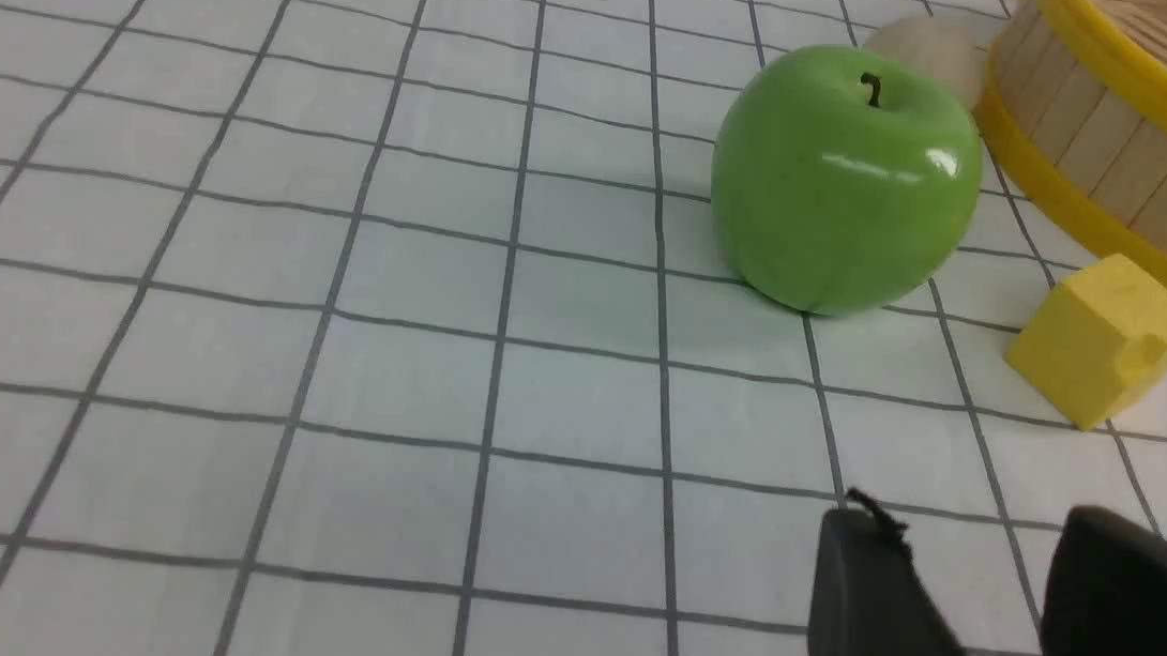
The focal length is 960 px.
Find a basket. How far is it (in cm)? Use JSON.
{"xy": [1116, 166], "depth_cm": 34.8}
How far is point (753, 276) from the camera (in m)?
0.298
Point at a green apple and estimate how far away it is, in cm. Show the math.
Position in the image: (847, 176)
Endpoints: (721, 127), (960, 240)
Size in pixels = √((960 − 721)² + (240 − 127)²) = 264 px
Real size ≈ 7.7 cm
Depth = focal length × real size / size in pixels = 960 × 7.7 / 264 = 28.0 cm
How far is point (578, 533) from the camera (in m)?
0.234
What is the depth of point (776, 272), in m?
0.289
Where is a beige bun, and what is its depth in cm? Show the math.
Position in the image: (927, 49)
Endpoints: (892, 22), (983, 76)
Size in pixels = √((983 − 892)² + (76 − 22)²) = 106 px
Real size ≈ 4.6 cm
Depth = focal length × real size / size in pixels = 960 × 4.6 / 106 = 41.7 cm
